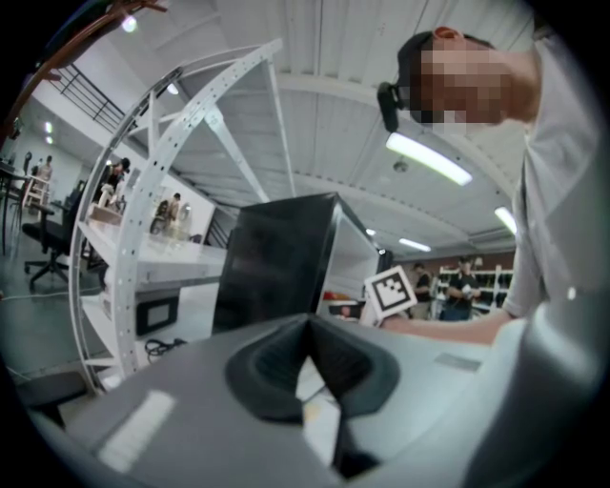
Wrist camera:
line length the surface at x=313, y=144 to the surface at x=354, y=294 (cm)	231
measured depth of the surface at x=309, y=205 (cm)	25
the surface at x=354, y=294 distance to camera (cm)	53
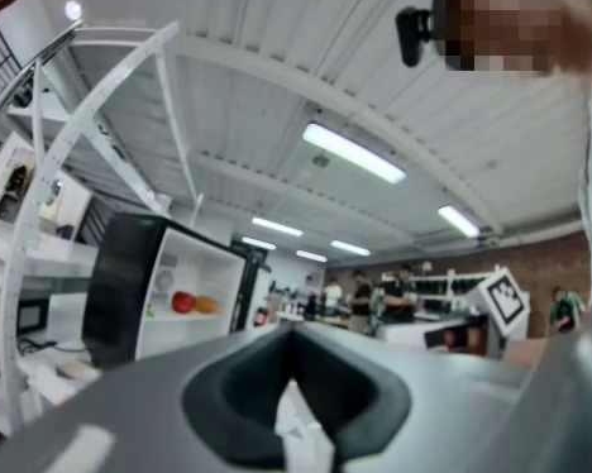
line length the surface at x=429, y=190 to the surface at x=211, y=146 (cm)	346
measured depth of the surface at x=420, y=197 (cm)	283
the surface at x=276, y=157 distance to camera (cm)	268
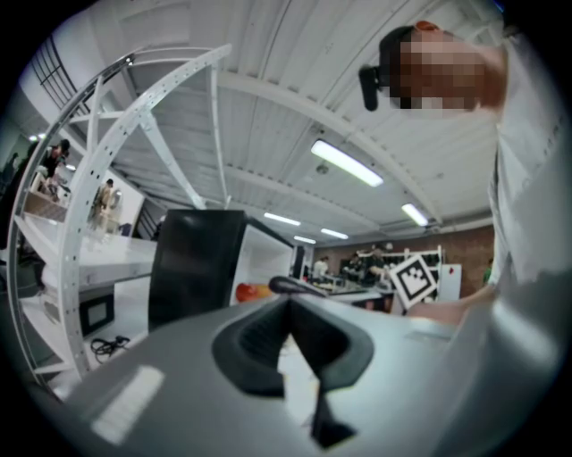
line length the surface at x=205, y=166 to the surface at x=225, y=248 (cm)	124
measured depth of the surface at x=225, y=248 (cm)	25
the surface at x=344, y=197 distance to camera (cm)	317
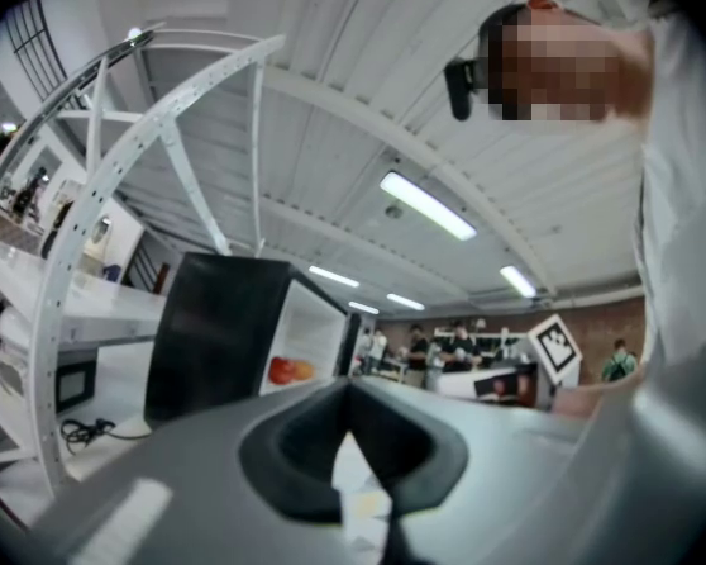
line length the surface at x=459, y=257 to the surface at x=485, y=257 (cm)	44
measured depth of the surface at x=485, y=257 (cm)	289
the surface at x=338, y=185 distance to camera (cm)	227
